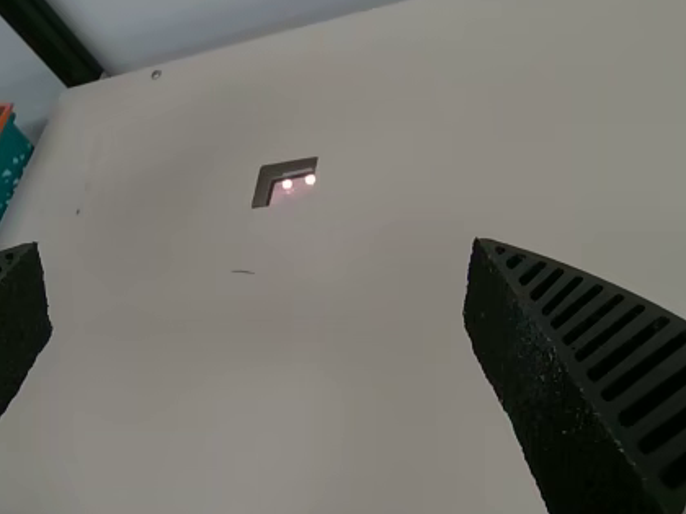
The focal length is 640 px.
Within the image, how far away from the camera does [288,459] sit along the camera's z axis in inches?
17.95

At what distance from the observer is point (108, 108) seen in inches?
30.89

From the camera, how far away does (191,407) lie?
0.509 metres

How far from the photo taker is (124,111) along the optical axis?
770mm

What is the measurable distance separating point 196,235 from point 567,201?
1.084ft

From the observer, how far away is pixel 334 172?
58.6 centimetres

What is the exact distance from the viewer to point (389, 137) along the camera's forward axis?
583 mm

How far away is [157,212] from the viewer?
0.649 meters

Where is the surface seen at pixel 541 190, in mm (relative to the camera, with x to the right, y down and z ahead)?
(149, -50, 497)

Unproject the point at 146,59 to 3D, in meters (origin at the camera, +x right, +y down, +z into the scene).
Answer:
(-0.266, -0.267, 0.852)

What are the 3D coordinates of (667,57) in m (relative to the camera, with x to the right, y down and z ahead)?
(0.252, -0.155, 0.518)

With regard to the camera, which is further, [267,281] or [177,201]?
[177,201]

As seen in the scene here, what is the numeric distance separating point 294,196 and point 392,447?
0.830 feet

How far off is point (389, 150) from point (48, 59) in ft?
1.708

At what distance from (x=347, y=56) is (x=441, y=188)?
0.704 feet

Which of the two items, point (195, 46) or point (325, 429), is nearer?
point (325, 429)

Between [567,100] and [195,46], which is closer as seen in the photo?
[567,100]

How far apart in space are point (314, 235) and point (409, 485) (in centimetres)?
22.7

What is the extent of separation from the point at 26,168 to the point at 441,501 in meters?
0.658

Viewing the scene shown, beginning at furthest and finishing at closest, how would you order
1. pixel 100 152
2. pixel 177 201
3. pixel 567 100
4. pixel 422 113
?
pixel 100 152 > pixel 177 201 > pixel 422 113 > pixel 567 100

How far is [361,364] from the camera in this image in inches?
18.71

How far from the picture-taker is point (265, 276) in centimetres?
55.2

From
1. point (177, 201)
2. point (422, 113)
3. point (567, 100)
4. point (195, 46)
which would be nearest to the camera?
point (567, 100)
